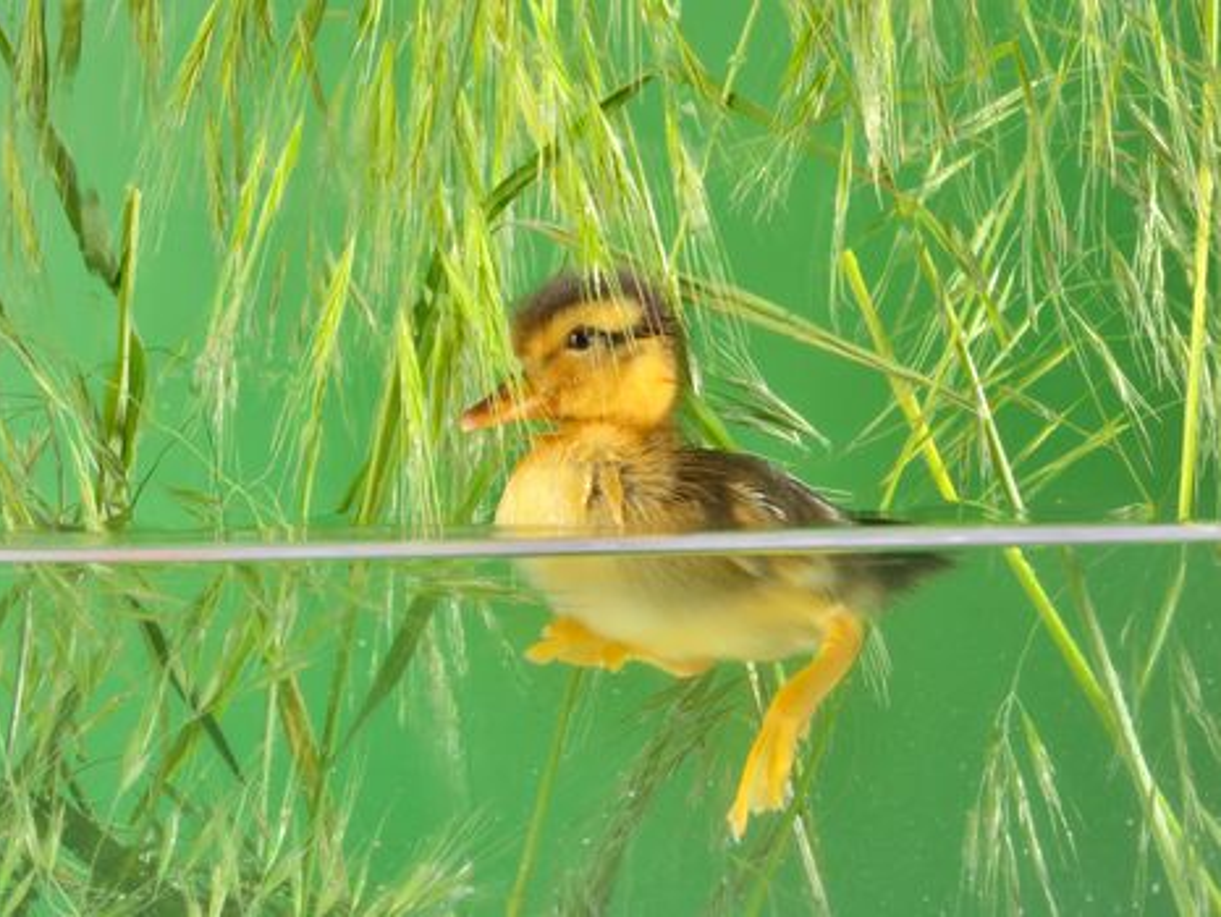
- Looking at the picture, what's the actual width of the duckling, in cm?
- Approximately 6.3 centimetres.
